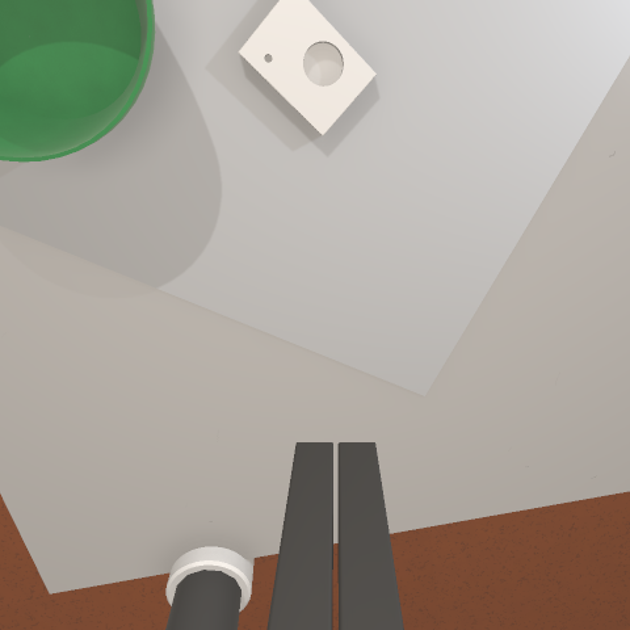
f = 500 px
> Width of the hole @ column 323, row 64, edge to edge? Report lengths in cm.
3.0
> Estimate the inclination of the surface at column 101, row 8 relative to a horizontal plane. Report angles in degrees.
0
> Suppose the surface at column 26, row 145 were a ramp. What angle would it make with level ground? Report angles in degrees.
74
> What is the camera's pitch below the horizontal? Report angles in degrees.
69
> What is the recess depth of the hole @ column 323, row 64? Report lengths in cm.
0.8
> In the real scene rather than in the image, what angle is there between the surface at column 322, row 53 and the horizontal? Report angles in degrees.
0
